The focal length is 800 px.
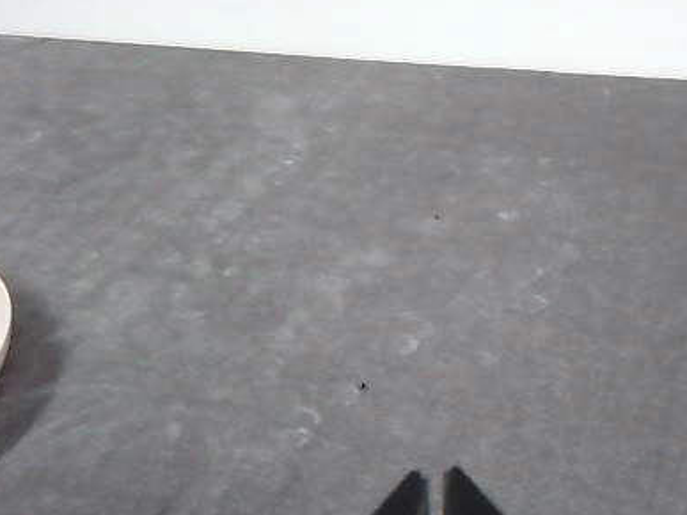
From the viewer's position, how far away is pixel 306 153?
21.96 inches

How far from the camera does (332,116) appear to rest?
61.9 cm

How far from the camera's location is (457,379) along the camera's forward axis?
1.092 ft

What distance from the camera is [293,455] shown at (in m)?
0.30

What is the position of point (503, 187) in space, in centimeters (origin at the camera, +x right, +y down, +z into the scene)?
(10.0, -4.4, 49.9)

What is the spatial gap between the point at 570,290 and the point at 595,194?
0.12 m

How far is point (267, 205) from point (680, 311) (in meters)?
0.25

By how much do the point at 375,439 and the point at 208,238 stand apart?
19.0cm

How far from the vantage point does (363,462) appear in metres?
0.29

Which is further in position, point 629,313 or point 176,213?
point 176,213

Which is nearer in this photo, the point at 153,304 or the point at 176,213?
the point at 153,304

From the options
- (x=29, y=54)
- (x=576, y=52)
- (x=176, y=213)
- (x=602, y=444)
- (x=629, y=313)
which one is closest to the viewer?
(x=602, y=444)

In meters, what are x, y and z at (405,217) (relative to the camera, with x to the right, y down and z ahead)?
(0.036, -0.023, 0.469)

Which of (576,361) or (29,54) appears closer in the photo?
(576,361)

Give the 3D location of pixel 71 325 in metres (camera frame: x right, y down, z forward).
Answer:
(-0.123, 0.032, 0.381)

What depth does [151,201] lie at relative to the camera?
1.630ft

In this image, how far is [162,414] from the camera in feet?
1.06

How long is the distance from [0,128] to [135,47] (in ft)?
0.71

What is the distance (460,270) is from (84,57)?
48.6cm

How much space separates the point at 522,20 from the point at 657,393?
0.45 m

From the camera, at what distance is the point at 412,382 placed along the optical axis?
0.33 m

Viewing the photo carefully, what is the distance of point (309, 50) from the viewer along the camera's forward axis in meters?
0.75

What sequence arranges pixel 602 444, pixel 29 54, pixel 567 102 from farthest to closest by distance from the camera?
1. pixel 29 54
2. pixel 567 102
3. pixel 602 444
